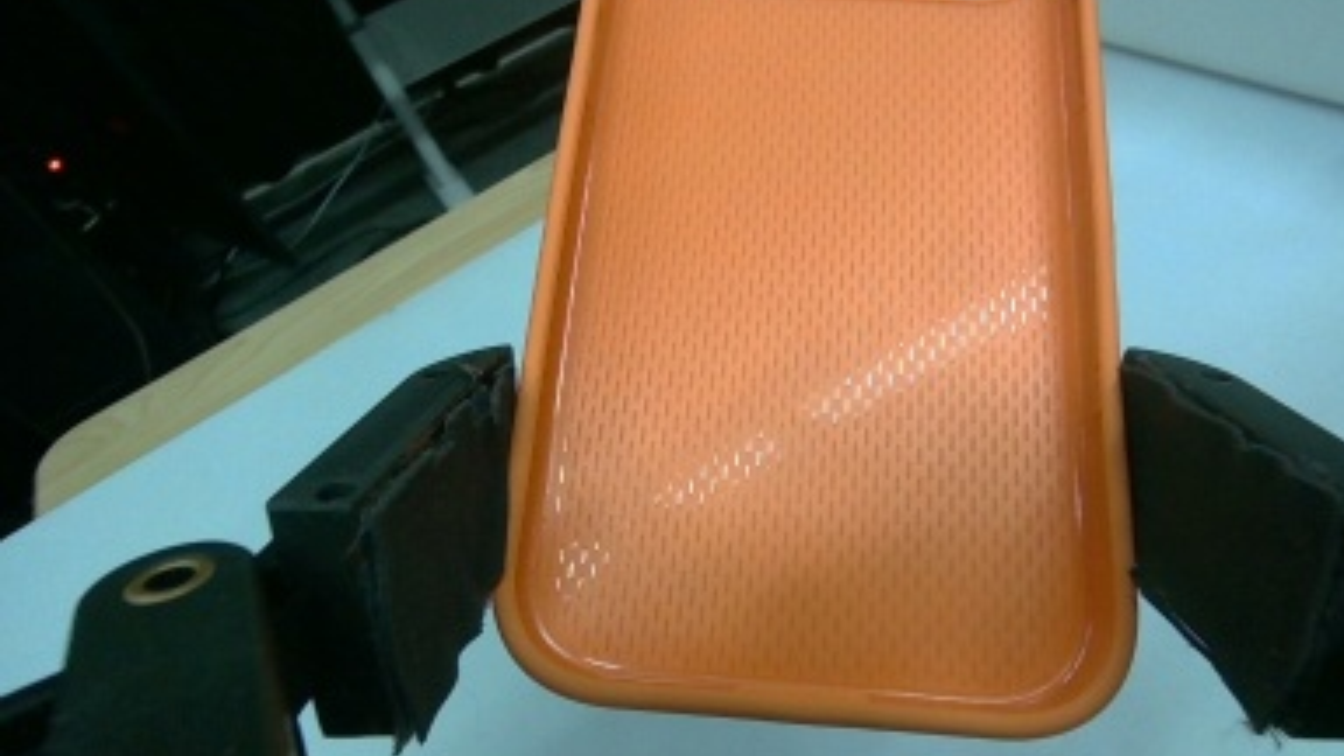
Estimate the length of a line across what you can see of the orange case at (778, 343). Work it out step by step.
True span ≈ 7.1 cm
Edges: (526, 343), (1118, 343)
Span in the image = 1118 − 526 = 592 px
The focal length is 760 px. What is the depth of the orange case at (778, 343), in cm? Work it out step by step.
Distance from the camera = focal length × true span / span in the image = 760 × 7.1 / 592 = 9.1 cm
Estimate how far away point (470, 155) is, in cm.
181.7
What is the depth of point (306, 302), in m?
0.447
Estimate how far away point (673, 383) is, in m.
0.096
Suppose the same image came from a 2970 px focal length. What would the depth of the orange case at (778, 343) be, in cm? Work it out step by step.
Distance from the camera = focal length × true span / span in the image = 2970 × 7.1 / 592 = 35.6 cm
